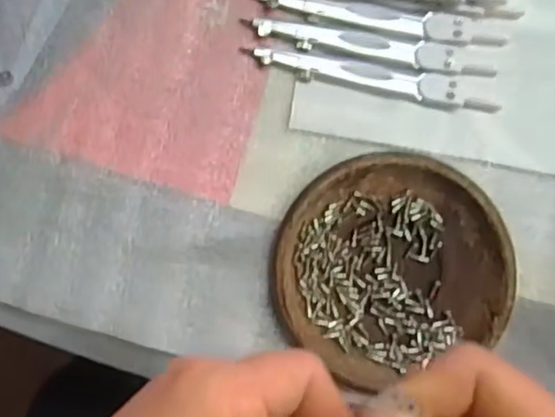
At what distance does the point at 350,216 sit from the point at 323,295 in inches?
1.66

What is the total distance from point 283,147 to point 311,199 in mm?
34

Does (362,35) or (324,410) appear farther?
(362,35)

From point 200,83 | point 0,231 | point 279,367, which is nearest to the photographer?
point 279,367

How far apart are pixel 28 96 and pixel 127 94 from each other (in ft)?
0.179

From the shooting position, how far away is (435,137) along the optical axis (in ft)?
1.109

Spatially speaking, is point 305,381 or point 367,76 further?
point 367,76

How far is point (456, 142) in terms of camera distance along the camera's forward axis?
0.339 m

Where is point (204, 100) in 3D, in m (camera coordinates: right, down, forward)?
(-0.040, -0.058, 0.326)

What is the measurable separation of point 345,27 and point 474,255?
0.132 meters

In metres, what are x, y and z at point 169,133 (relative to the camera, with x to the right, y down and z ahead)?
(-0.058, -0.040, 0.321)

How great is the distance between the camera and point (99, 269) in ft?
0.990

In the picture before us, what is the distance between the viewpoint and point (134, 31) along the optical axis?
319 millimetres

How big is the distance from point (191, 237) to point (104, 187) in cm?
5.3

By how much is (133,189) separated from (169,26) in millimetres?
92

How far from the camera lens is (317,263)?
32.1 cm

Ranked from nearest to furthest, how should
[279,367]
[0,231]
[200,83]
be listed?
1. [279,367]
2. [0,231]
3. [200,83]

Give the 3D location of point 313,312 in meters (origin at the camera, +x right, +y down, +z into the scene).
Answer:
(0.016, 0.052, 0.322)

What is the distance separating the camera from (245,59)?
32.8 centimetres

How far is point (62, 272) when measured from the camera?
297 mm

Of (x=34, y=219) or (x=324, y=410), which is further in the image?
(x=34, y=219)

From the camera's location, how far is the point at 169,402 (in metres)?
0.200

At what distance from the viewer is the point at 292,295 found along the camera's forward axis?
0.315 metres
